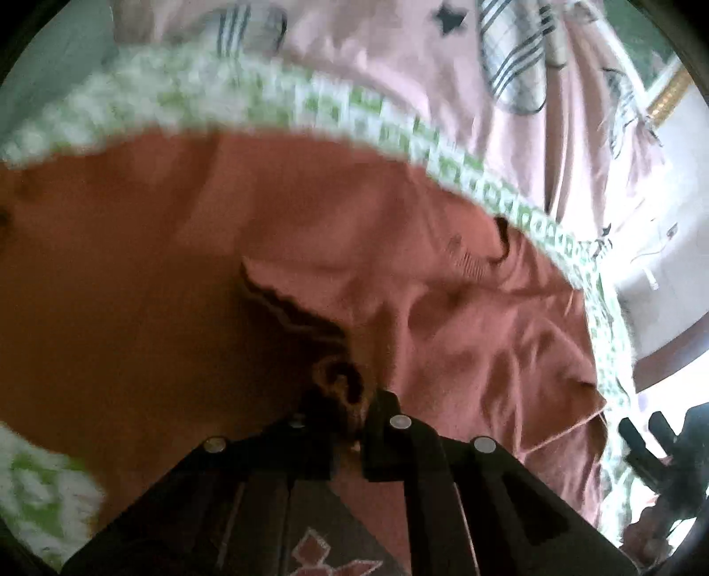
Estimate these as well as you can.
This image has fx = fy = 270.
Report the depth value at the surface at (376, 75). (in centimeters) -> around 23.3 centimeters
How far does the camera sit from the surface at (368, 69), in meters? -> around 0.226 meters
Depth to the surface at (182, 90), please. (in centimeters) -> around 15.1 centimeters
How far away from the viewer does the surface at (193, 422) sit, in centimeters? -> around 9.6 centimeters
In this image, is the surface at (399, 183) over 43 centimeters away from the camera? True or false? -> false
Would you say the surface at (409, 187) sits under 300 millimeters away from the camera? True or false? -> true
